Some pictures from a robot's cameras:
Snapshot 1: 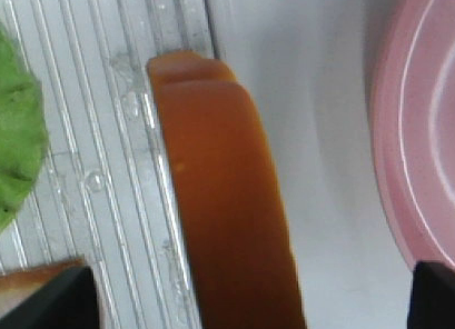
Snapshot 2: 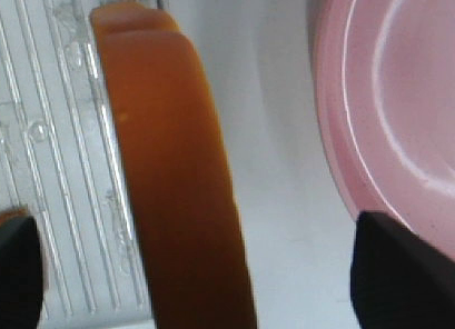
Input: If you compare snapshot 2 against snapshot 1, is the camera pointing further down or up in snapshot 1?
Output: up
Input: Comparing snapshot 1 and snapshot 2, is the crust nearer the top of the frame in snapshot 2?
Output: yes
